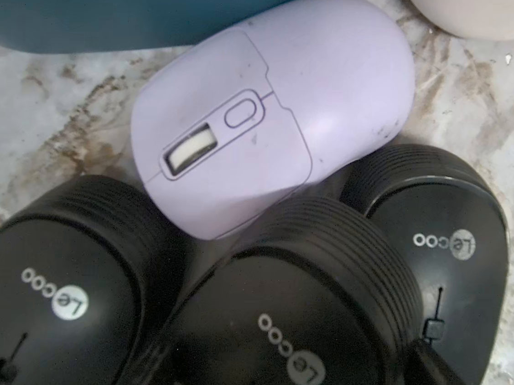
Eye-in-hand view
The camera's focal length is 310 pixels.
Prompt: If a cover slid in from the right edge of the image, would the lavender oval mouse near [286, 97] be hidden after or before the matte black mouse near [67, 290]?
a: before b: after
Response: a

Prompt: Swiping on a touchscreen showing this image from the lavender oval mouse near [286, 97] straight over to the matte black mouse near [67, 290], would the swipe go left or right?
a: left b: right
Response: a

